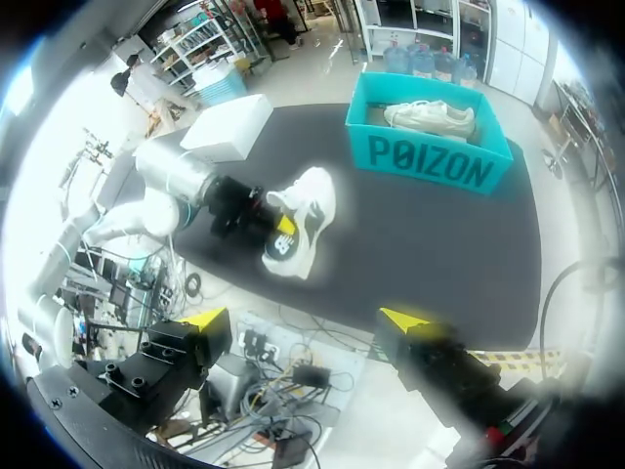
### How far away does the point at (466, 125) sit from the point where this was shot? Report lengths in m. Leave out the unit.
0.374

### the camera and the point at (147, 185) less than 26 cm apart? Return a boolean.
false

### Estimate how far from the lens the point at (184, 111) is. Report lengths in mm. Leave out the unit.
3081

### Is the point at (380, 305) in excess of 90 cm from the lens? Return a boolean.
false

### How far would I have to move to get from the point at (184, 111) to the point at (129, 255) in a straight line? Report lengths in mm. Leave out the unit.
3039

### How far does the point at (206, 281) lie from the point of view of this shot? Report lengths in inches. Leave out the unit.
58.7

